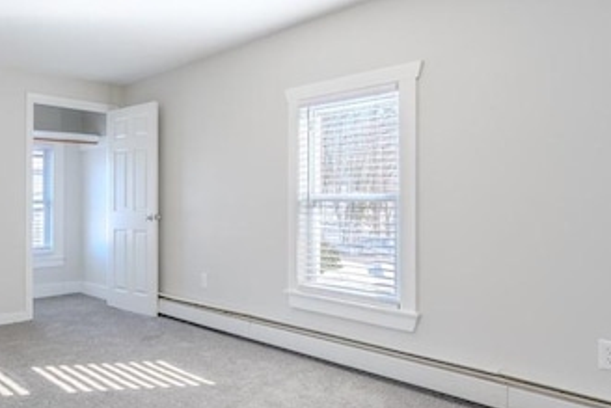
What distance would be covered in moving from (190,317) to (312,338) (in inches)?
60.2

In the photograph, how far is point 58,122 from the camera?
666 centimetres

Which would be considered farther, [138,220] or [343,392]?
[138,220]

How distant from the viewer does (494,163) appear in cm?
324

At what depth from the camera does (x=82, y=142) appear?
6962 millimetres

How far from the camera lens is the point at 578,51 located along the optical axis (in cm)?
296

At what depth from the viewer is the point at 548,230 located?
301 cm

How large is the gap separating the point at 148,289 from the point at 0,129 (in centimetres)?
201

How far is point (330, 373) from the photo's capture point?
147 inches

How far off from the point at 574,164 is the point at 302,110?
2.00m

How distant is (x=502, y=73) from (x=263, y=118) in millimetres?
1985

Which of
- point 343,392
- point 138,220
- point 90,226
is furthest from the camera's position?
point 90,226

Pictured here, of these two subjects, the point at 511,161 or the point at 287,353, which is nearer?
the point at 511,161

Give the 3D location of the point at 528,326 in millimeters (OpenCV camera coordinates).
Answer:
(1146, 647, 3064)

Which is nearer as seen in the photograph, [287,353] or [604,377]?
[604,377]

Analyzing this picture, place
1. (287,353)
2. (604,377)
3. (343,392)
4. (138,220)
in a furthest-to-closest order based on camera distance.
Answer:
(138,220), (287,353), (343,392), (604,377)

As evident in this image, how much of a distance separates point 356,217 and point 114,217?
3.17 m

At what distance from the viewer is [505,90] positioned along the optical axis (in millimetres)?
3211

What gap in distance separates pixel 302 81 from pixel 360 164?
83 centimetres

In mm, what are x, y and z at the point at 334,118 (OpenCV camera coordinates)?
(190, -589, 4162)

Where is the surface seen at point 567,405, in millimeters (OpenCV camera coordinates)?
(1255, 978, 2835)

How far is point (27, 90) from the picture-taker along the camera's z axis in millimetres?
5457

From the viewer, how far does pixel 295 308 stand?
4324 millimetres
